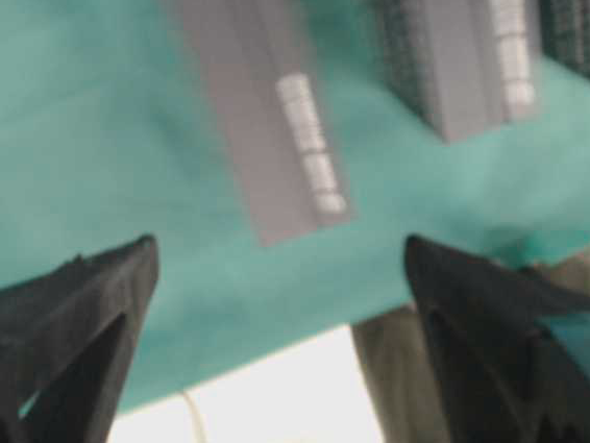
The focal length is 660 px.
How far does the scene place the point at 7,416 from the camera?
3.61 inches

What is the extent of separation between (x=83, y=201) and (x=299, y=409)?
129.2 cm

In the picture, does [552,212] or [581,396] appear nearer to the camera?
[581,396]

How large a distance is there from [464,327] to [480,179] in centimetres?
35.4

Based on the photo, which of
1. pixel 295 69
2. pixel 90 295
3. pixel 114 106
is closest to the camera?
pixel 90 295

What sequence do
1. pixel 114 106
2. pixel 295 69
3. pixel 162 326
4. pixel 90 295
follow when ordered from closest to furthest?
pixel 90 295 → pixel 295 69 → pixel 114 106 → pixel 162 326

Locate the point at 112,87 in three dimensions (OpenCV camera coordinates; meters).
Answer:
(-0.105, -0.077, 0.378)

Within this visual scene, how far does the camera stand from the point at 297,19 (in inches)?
15.08

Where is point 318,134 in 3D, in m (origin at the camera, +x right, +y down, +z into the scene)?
(0.011, -0.042, 0.321)

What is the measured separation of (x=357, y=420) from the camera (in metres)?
1.647

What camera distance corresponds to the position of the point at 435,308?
0.466ft

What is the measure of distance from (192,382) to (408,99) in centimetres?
26.3

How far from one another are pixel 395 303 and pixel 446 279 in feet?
1.208

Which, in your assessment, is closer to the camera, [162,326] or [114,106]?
[114,106]

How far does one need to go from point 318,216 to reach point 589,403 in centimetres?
25.6

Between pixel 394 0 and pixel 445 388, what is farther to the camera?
pixel 394 0

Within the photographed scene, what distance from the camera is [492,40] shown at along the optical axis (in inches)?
12.54

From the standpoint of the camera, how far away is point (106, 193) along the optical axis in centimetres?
40.7

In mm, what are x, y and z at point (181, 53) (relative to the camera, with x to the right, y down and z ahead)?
(-65, -96, 378)

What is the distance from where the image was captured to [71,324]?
11.1 centimetres

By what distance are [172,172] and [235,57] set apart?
132 mm

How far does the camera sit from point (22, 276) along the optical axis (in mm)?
421

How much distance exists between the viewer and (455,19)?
0.310 metres
